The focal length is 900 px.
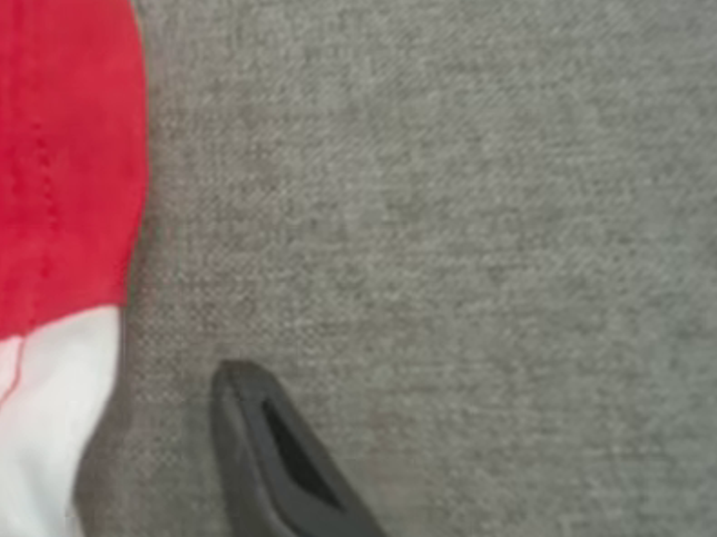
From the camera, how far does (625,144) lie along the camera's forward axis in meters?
0.121

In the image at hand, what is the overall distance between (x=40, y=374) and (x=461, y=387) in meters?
0.045

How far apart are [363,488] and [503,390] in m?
0.018

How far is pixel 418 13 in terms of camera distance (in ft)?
0.430

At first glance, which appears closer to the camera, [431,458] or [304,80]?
[431,458]

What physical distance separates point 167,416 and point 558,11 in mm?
75

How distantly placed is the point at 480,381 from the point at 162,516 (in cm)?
3.6

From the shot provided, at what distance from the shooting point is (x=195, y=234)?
0.109 metres

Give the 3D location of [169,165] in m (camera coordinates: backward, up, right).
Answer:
(-0.114, 0.013, -0.023)

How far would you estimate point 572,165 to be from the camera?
11.8 centimetres

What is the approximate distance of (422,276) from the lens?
0.108 metres

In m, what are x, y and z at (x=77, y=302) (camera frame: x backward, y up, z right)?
(-0.096, -0.003, -0.030)

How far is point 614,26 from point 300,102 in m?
0.041

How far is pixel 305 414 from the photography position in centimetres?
9.8

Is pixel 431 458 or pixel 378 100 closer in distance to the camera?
pixel 431 458

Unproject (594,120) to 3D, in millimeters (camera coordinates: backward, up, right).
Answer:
(-122, 17, 27)

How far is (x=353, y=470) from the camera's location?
95mm

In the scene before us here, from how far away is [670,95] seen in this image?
4.94 inches

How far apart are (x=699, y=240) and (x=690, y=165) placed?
0.034 feet

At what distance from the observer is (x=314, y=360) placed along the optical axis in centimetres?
10.1
